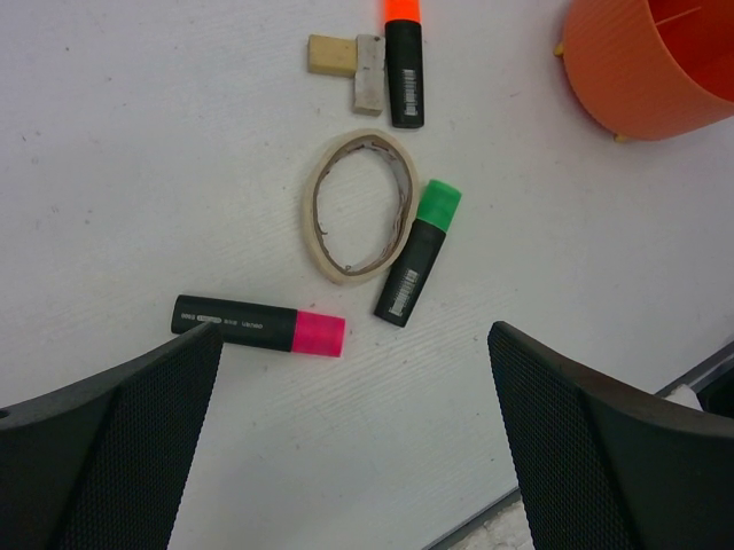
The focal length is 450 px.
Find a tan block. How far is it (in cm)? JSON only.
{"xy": [333, 56], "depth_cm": 30.1}
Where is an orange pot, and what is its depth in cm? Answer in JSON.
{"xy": [648, 62], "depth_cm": 28.8}
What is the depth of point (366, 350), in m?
0.307
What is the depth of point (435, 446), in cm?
31.7
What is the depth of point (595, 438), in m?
0.078
